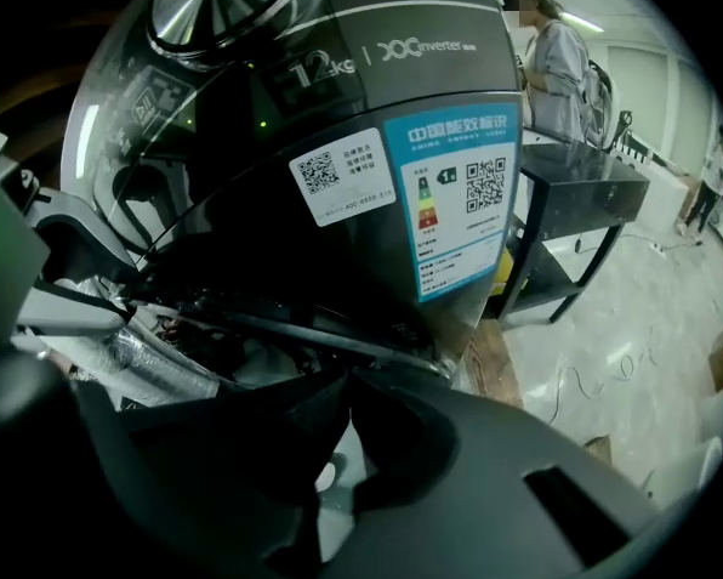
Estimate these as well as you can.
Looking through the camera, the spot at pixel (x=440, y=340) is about 18.7 cm away.
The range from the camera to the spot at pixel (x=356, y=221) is 7.9 cm.
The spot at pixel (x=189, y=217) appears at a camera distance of 8.4 cm.
